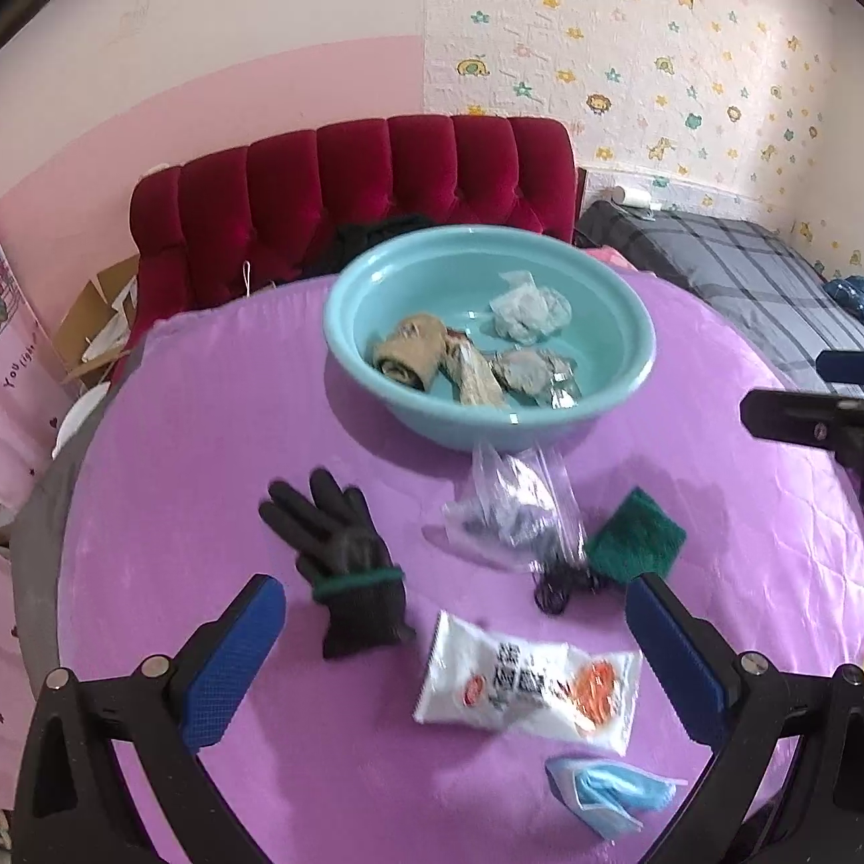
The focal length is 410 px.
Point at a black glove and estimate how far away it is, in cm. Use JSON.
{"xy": [343, 556], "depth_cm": 24.6}
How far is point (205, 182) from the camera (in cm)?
70.7
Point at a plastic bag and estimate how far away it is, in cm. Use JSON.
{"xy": [516, 517], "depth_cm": 25.3}
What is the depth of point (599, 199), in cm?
114.8
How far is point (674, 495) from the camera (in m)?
0.314
